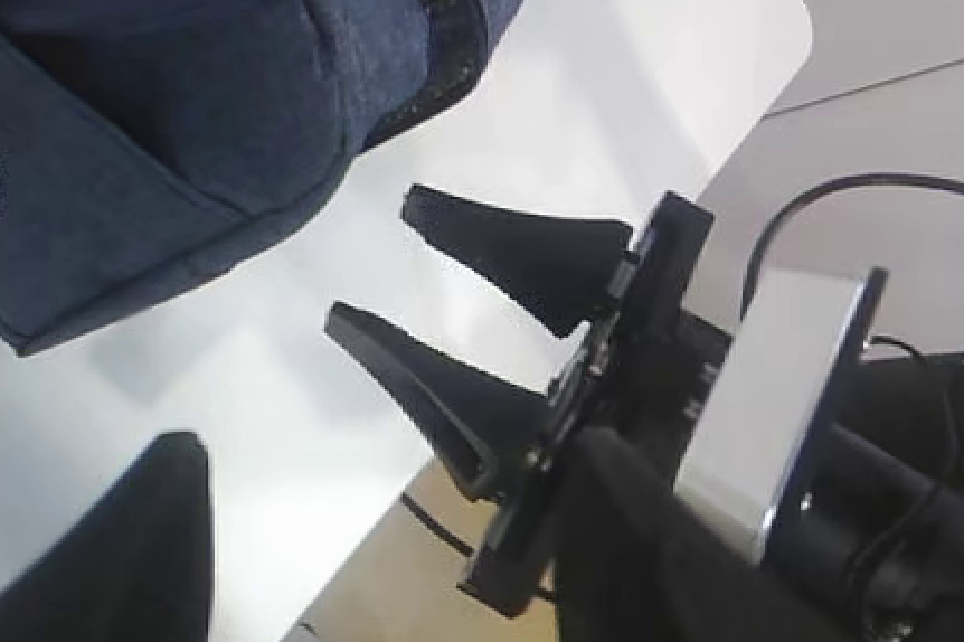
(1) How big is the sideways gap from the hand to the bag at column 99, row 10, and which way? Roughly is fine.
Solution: Left: 6 centimetres
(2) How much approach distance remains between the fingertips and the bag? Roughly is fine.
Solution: 14 centimetres
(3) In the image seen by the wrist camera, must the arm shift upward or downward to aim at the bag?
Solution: Up
